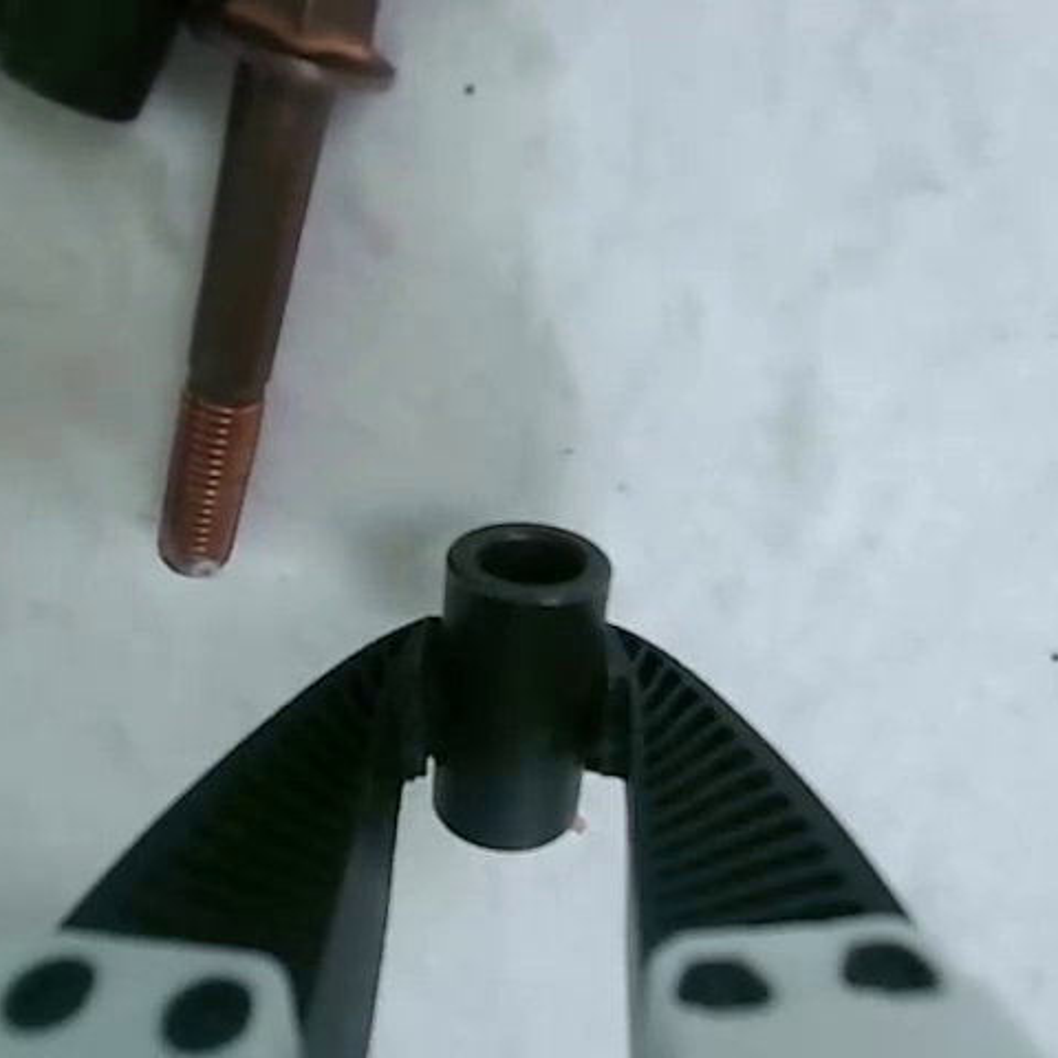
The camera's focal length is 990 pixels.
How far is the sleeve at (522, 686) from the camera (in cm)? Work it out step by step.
Actual size: about 4.2 cm
Edges: (499, 848), (546, 528)
Apparent size = sqrt((546 - 499)^2 + (848 - 528)^2) = 323 px
Distance from the camera = focal length * actual size / apparent size = 990 * 4.2 / 323 = 12.9 cm
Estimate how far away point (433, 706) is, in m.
0.124
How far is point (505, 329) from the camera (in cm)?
12.8
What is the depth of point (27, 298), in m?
0.128
